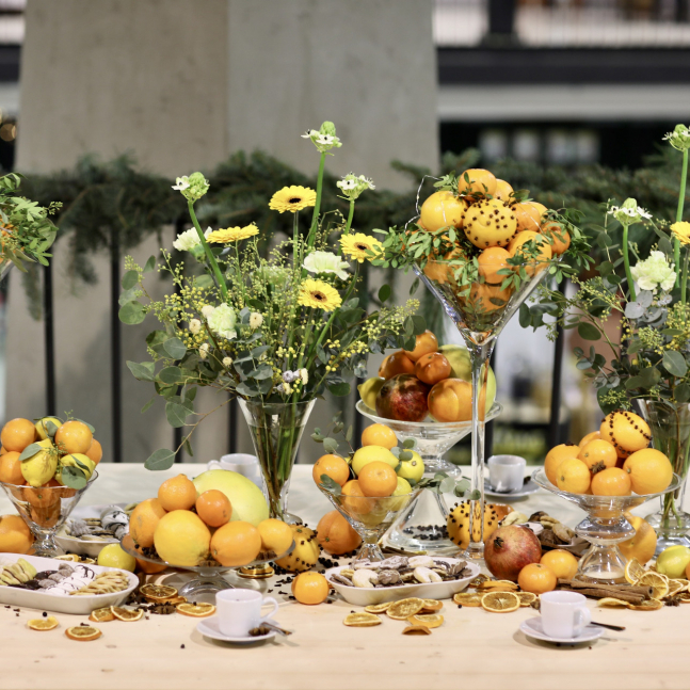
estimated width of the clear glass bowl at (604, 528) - 0.19m
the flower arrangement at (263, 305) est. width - 0.48m
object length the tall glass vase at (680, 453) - 0.25m
